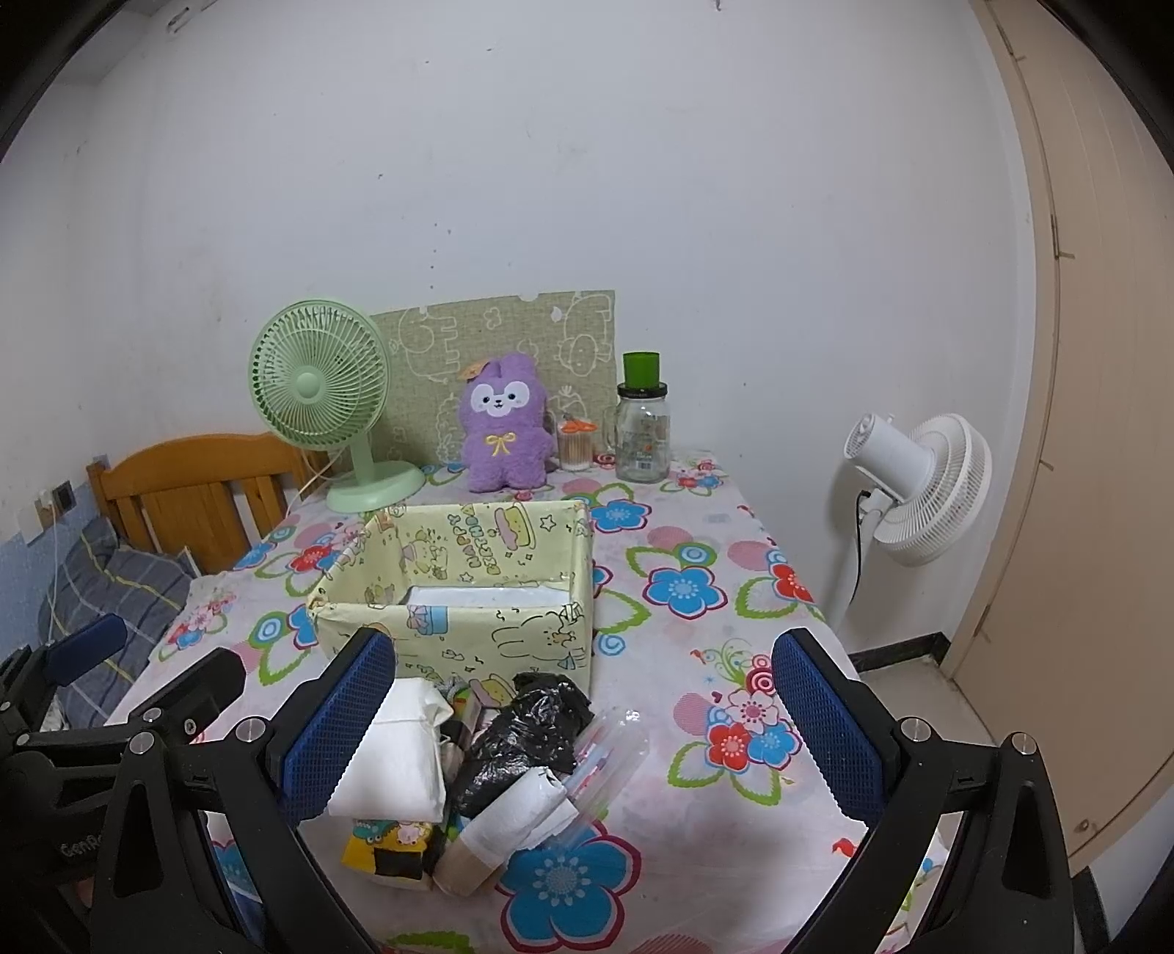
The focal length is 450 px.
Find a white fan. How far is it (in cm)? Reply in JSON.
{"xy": [931, 478], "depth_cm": 59.7}
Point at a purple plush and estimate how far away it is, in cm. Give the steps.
Pixel: (507, 445)
Edge pixels: (463, 426), (543, 418)
Apparent span = sqrt((543 - 463)^2 + (426 - 418)^2) = 80 px
Physical span: about 12.4 cm
Depth = focal length * physical span / apparent span = 450 * 12.4 / 80 = 69.8 cm
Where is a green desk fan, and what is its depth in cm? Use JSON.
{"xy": [320, 369], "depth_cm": 50.4}
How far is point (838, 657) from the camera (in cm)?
32.7
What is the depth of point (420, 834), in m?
0.193
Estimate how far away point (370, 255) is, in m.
0.639
